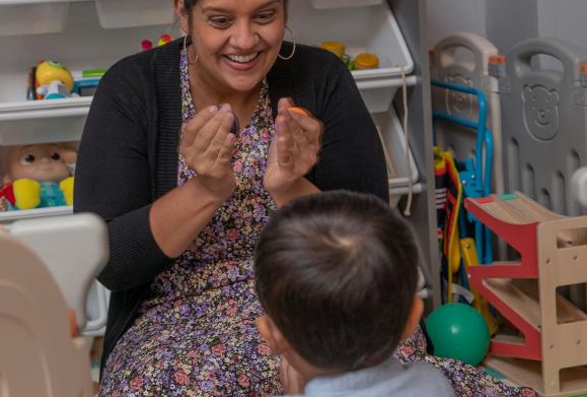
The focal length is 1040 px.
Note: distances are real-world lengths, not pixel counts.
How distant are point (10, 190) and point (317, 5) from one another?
2.67ft

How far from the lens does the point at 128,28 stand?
2514 mm

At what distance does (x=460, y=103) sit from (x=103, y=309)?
1.04m

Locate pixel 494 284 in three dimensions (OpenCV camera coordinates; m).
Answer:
(0.44, 0.19, 2.31)

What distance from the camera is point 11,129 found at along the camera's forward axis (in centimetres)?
229

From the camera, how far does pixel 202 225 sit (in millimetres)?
1487

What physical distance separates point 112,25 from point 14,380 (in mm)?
1641

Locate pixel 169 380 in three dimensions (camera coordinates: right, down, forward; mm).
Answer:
(-172, 252, 1445)

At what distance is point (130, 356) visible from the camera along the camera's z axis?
1.50 meters

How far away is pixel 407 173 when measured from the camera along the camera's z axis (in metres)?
2.40

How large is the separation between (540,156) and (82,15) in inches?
44.2

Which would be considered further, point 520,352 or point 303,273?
point 520,352

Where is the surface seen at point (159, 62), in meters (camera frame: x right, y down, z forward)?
(-0.21, -0.22, 1.65)

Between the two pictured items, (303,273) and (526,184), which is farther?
(526,184)

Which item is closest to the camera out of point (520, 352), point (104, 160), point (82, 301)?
point (82, 301)

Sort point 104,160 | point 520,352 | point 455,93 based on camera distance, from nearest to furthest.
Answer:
1. point 104,160
2. point 520,352
3. point 455,93

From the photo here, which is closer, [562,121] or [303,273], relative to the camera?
[303,273]

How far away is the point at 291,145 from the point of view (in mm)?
1440

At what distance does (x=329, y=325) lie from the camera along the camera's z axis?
3.41 feet

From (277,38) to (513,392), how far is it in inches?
26.9

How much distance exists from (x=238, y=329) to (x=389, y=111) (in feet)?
3.68

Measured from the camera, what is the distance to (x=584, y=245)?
2.14 meters

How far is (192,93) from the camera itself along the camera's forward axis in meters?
1.65
